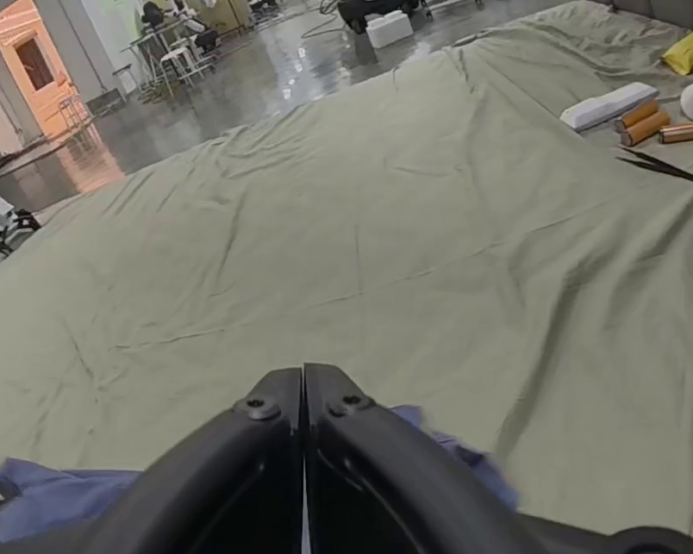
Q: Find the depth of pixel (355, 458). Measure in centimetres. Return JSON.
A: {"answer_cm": 8.3}
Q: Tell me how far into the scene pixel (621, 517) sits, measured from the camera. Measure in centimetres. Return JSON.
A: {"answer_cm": 26.6}
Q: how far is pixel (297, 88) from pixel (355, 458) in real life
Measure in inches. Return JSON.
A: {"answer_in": 143.6}
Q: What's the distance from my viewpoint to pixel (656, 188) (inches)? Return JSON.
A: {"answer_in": 18.3}
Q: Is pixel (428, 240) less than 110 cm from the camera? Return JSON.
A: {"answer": true}
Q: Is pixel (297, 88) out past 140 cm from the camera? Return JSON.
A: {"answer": true}
